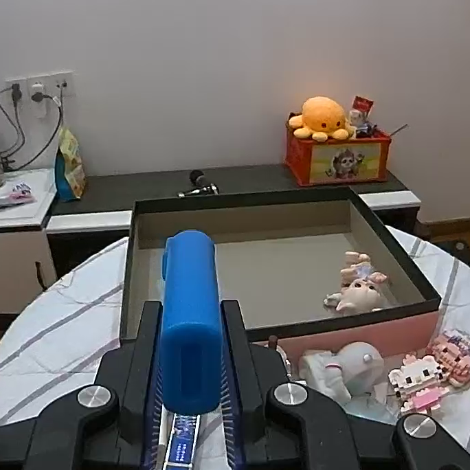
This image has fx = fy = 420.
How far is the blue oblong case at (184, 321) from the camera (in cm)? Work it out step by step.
Physical size ≈ 1.3 cm
Edges: (162, 321), (220, 323)
Size in pixels = √((220 - 162)² + (323 - 321)²) = 58 px
Depth = focal length × physical size / size in pixels = 420 × 1.3 / 58 = 9.4 cm
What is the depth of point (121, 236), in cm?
121.1
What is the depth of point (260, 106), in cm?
143.8
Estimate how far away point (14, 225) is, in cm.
116.2
